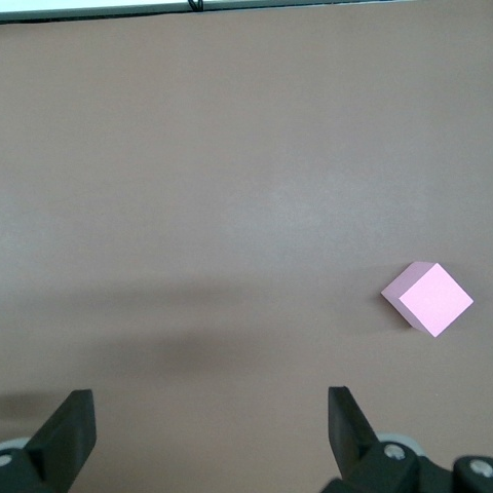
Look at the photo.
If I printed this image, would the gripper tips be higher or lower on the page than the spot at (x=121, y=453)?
higher
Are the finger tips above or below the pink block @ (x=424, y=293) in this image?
below
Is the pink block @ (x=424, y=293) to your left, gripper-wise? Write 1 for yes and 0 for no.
0
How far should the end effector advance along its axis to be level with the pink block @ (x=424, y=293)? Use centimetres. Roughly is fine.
27
